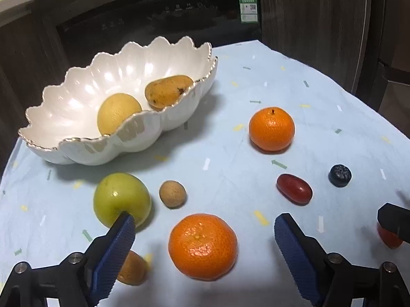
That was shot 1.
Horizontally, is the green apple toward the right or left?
Left.

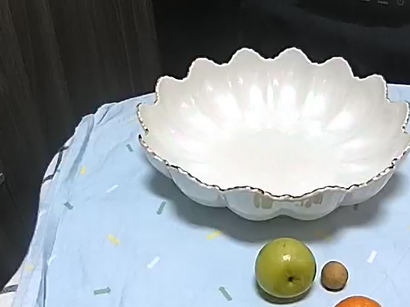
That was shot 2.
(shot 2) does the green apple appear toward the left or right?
Right.

